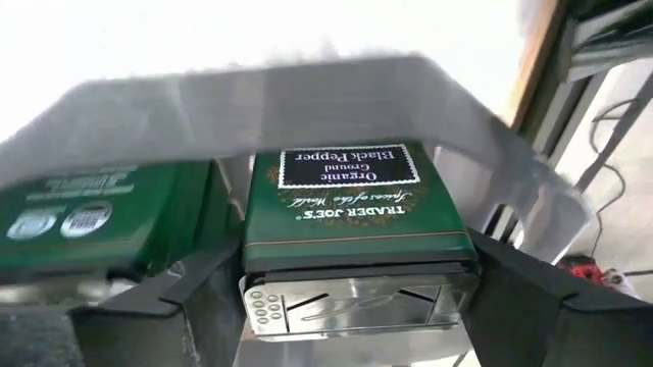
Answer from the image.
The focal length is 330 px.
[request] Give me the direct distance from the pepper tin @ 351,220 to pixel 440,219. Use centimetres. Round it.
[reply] The distance is about 2 cm.
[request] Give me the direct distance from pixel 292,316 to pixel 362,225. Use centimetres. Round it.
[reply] The distance is about 3 cm.
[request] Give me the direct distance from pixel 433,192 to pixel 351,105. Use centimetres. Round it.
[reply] The distance is about 5 cm.
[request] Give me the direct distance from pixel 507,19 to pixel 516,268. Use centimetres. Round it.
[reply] The distance is about 11 cm.
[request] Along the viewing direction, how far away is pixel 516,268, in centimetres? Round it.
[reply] Roughly 7 cm.
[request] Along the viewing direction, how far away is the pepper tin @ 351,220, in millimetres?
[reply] 88 mm, roughly.
